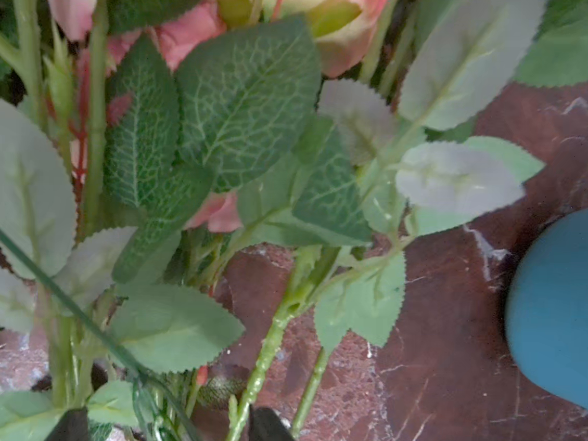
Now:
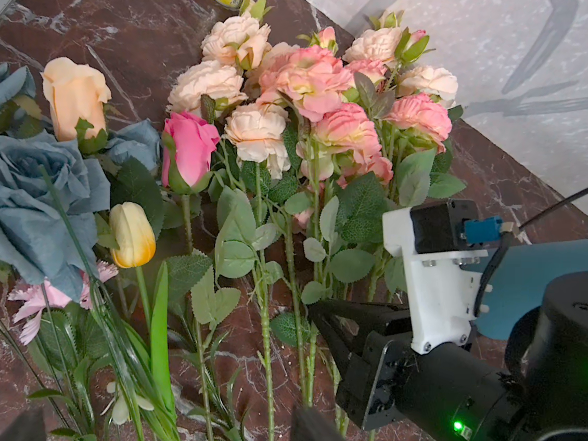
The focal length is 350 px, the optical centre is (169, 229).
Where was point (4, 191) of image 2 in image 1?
out of view
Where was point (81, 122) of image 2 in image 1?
out of view
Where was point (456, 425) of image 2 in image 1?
out of view
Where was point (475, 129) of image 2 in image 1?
out of view
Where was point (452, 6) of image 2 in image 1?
out of view
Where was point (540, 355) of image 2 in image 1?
moved
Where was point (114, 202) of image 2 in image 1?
out of view
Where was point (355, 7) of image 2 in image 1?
out of view
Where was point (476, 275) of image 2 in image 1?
moved
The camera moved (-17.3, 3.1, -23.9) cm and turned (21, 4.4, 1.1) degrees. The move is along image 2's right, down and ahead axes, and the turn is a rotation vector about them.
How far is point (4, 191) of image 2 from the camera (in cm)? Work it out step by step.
Match in image 1: out of view, so can't triangulate
Depth by eye: about 15.7 cm
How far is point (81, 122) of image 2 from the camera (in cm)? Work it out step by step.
Match in image 1: out of view, so can't triangulate
Depth by eye: about 23.0 cm
